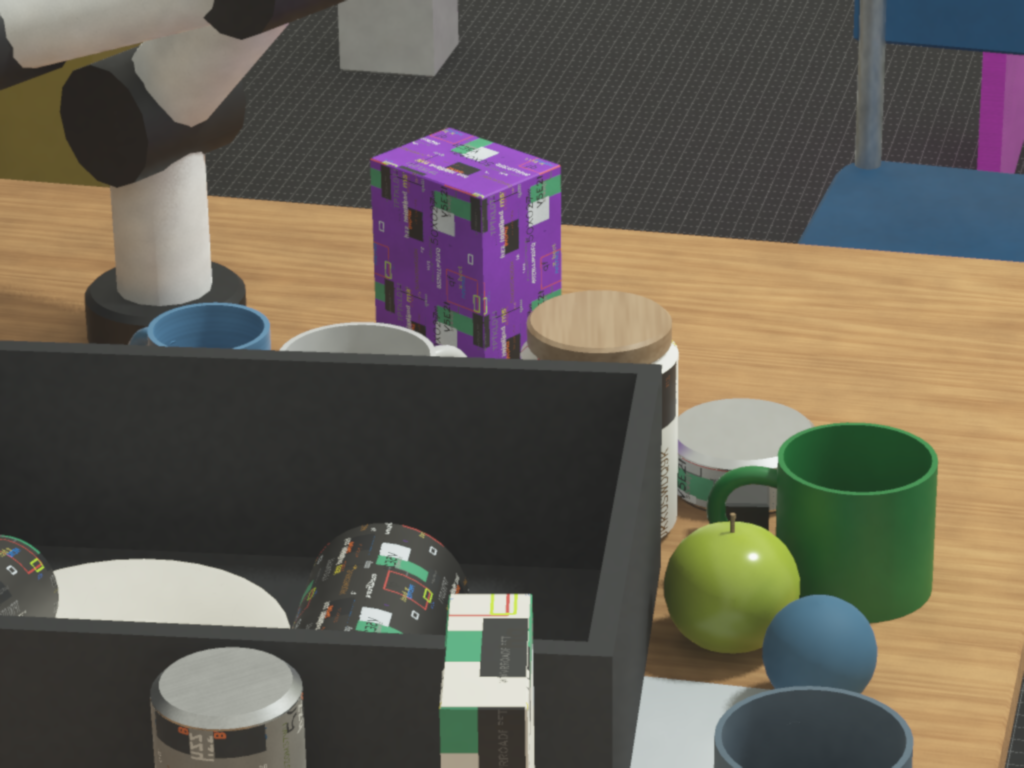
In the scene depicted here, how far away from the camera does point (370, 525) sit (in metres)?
1.658

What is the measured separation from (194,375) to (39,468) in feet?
0.347

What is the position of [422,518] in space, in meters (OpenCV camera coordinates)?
(-0.048, 0.072, 1.779)

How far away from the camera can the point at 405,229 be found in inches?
74.08

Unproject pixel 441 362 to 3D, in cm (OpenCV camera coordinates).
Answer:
(-3.7, -1.1, 174.2)

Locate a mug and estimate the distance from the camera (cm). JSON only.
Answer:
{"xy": [852, 529], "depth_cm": 170.7}

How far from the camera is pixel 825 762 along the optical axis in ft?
4.877

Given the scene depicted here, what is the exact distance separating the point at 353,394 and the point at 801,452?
0.239 meters

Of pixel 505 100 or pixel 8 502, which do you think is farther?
pixel 505 100

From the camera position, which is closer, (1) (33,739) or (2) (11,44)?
(1) (33,739)

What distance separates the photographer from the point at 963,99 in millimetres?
5041

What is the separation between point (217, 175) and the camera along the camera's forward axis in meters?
4.809

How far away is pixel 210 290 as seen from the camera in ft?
6.685

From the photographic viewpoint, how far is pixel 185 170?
6.523 feet

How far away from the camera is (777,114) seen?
4.996 meters

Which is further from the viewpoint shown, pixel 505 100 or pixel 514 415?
pixel 505 100

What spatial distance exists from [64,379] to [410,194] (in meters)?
0.231

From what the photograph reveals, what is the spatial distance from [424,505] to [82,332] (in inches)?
14.92
